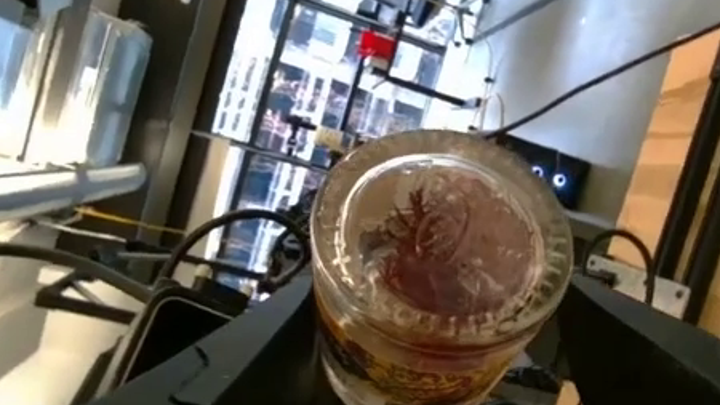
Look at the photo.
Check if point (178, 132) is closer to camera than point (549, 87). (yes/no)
no
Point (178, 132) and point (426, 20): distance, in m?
2.26 meters
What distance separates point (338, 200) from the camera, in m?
0.09 meters
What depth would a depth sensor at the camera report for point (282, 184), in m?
4.63 meters
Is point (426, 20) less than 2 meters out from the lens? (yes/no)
no
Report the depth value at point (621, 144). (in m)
2.12 meters
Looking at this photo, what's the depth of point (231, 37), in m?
4.54 meters
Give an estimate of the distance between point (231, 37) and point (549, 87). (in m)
2.79 meters
